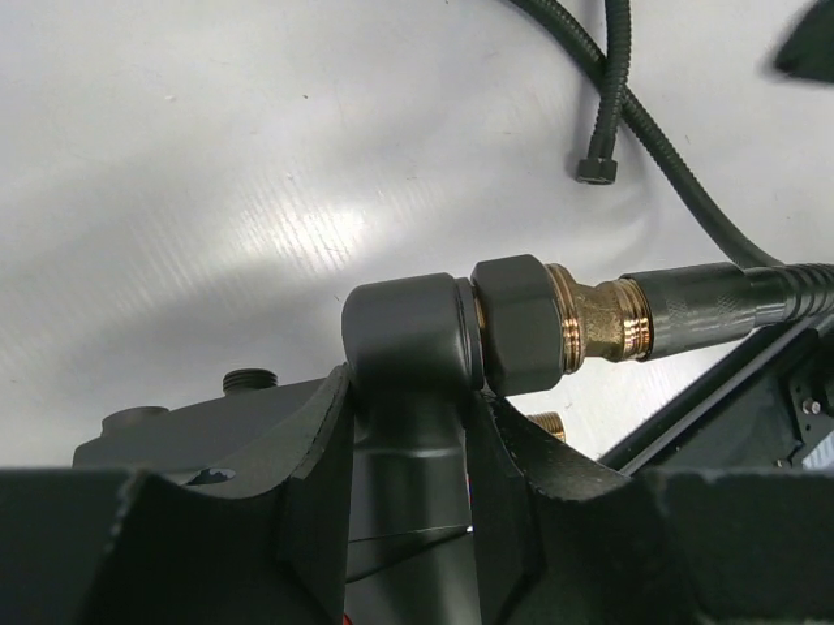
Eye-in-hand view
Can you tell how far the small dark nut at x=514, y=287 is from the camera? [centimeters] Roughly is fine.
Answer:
about 12 centimeters
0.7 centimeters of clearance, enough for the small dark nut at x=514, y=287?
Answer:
no
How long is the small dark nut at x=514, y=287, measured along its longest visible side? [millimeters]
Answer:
about 33 millimeters
